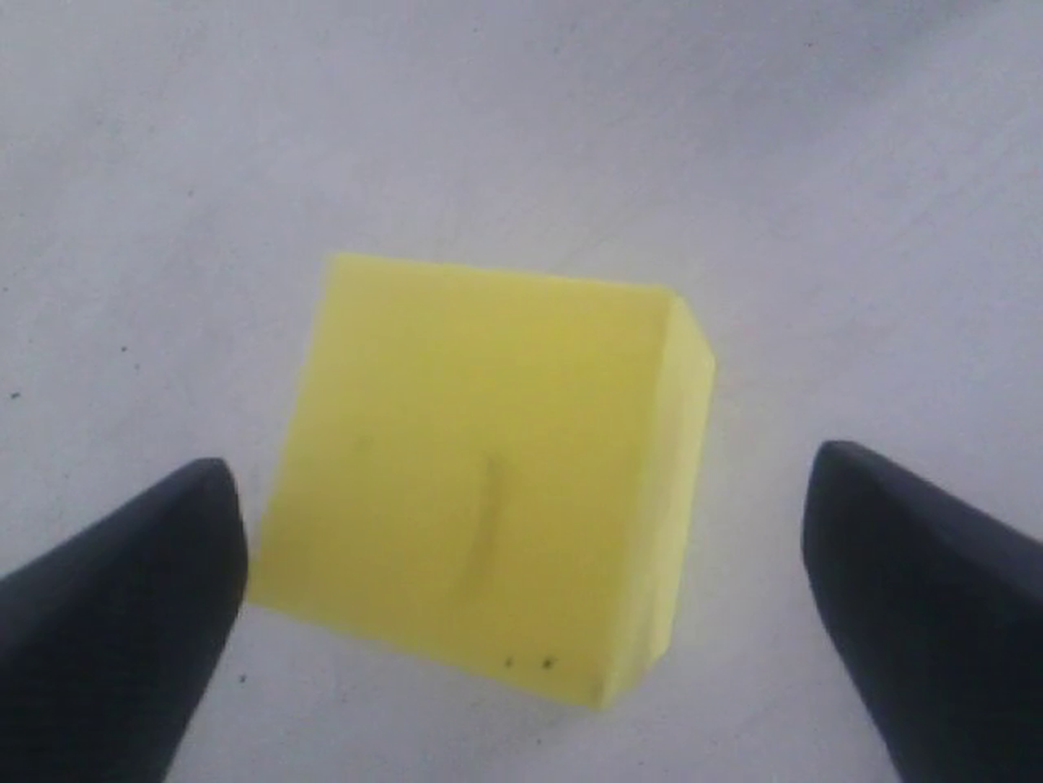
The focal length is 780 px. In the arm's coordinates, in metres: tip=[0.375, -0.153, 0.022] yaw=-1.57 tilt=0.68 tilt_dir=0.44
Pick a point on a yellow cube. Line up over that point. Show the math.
Yellow cube: at (475, 410)
Spot straight below the gripper: (508, 539)
Error right in the picture: about -0.003 m
Error up in the picture: about 0.019 m
Picture right, in the arm's axes = (cos(yaw), sin(yaw)) = (cos(-1.57), sin(-1.57)) = (0.001, -1.000)
Picture up, in the arm's axes = (-sin(yaw), cos(yaw)) = (1.000, 0.001)
Move = error right * picture right + error up * picture up = -0.003 * (0.001, -1.000) + 0.019 * (1.000, 0.001) = (0.019, 0.003) m
Target = tip + move = (0.375, -0.153) + (0.019, 0.003) = (0.394, -0.150) m
Distance to move = sqrt(0.019^2 + 0.003^2) = 0.019 m
Already lined up (within 0.02 m)? 0.019 < 0.02, so yes
